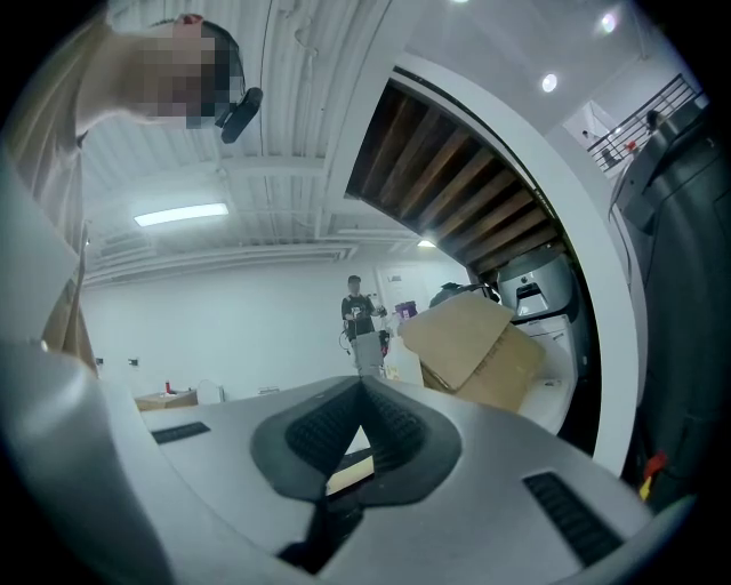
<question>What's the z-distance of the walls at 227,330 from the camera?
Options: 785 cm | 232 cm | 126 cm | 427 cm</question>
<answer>232 cm</answer>
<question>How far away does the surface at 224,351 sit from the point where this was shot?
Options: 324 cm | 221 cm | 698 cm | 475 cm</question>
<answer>221 cm</answer>
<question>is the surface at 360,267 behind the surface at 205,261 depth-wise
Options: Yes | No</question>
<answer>Yes</answer>
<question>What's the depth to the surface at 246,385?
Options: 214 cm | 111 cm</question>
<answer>214 cm</answer>
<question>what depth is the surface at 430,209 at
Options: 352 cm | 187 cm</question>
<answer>187 cm</answer>
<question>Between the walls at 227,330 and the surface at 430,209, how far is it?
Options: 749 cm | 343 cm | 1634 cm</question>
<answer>343 cm</answer>
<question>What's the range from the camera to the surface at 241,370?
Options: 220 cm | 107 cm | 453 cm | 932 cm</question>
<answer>220 cm</answer>
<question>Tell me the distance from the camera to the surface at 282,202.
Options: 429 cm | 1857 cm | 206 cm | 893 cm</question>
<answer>206 cm</answer>
